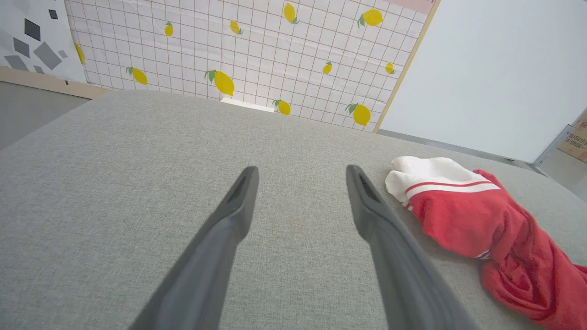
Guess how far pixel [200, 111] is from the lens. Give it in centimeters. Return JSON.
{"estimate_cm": 38.6}
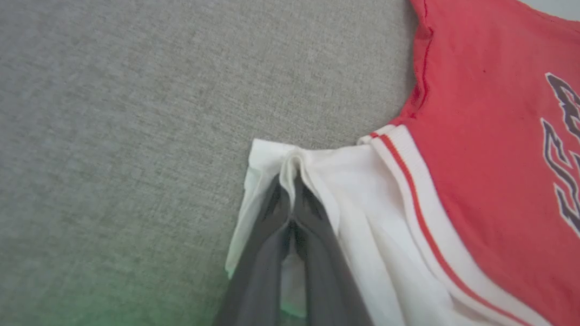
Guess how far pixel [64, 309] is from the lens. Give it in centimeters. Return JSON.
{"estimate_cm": 6.6}
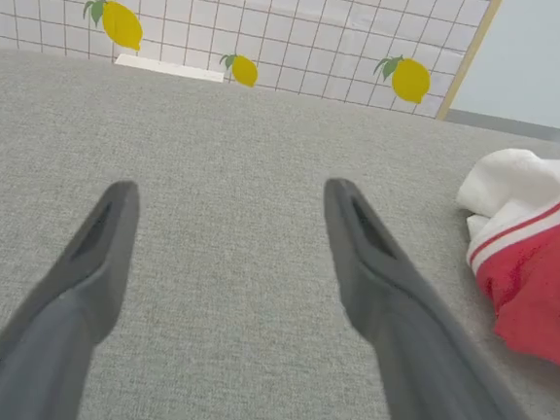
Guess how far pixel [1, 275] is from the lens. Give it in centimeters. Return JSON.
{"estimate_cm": 22.3}
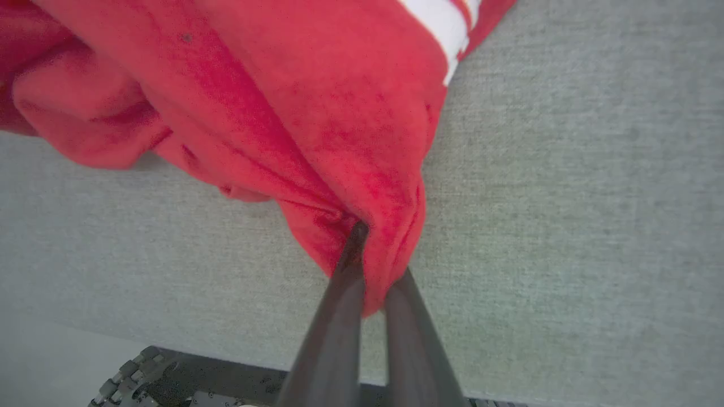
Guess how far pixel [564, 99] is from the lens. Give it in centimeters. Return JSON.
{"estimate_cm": 7.9}
